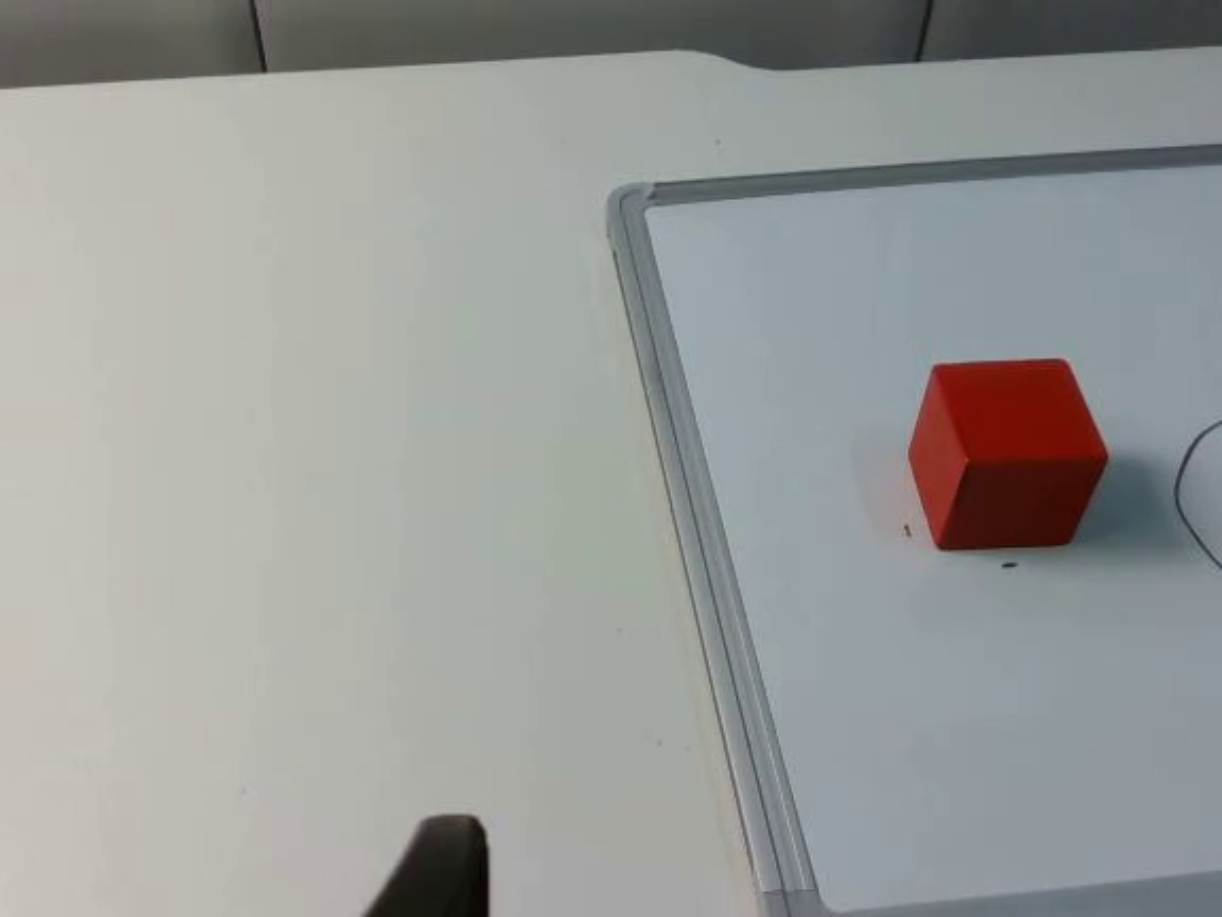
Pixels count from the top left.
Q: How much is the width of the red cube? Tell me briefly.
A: Just about 7.4 cm.
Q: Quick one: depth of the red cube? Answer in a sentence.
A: I'd say 44.5 cm.
